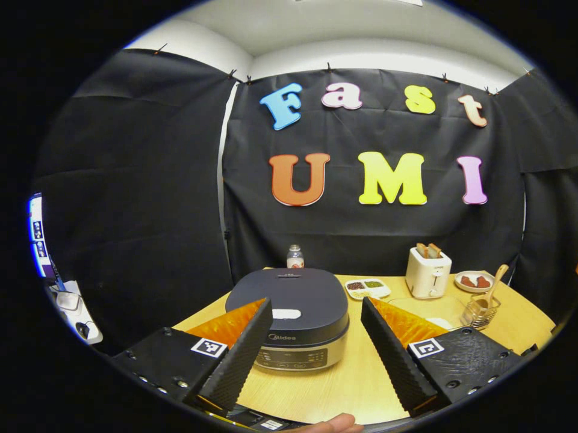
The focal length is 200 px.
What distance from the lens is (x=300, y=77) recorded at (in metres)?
0.894

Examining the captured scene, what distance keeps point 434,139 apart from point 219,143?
1145 millimetres

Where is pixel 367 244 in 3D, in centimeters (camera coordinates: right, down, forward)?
(36.1, 14.9, 83.0)

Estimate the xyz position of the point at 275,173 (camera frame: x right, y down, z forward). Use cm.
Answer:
(-7.4, -24.8, 96.2)

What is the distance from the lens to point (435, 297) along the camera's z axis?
43.3 centimetres

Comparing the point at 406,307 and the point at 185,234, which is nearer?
the point at 406,307

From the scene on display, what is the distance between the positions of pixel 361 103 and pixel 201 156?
0.889 m

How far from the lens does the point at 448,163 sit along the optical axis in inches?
26.04

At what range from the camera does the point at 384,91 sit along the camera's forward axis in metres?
0.737

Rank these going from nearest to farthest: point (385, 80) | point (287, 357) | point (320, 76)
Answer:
point (287, 357) → point (385, 80) → point (320, 76)

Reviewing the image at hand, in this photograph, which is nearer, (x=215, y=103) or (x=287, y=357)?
(x=287, y=357)

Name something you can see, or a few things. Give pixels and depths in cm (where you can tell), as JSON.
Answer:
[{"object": "table", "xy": [331, 391]}, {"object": "closed cooker", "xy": [295, 319], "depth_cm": 22.8}]

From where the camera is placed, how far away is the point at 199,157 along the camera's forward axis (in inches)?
34.68

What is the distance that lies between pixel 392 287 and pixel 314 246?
42.6cm

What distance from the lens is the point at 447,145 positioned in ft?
2.121

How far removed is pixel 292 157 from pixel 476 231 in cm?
104.1

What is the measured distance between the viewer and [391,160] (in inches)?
30.83

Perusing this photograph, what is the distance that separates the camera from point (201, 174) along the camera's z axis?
2.978 feet
